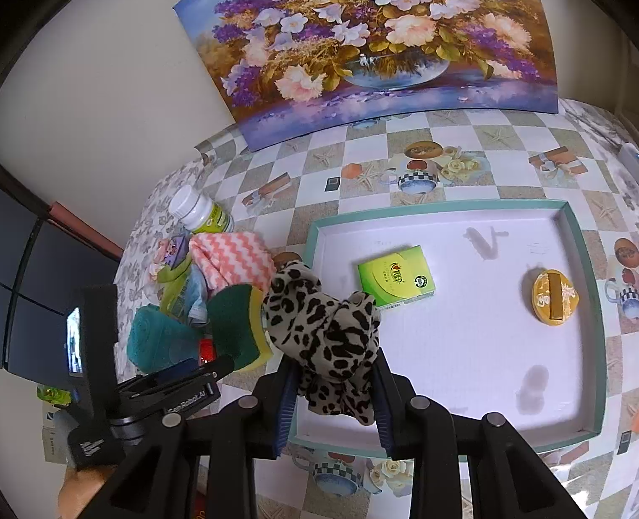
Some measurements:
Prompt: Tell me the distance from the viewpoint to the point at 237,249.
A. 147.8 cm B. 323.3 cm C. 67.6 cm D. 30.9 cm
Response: D.

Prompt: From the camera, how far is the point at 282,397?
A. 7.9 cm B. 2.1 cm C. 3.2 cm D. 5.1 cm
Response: A.

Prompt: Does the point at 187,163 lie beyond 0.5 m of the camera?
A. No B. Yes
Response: B.

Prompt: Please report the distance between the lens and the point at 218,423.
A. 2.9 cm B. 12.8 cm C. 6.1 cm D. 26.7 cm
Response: C.

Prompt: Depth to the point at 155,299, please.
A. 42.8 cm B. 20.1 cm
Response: A.

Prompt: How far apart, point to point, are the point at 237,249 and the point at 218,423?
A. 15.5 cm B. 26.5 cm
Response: B.

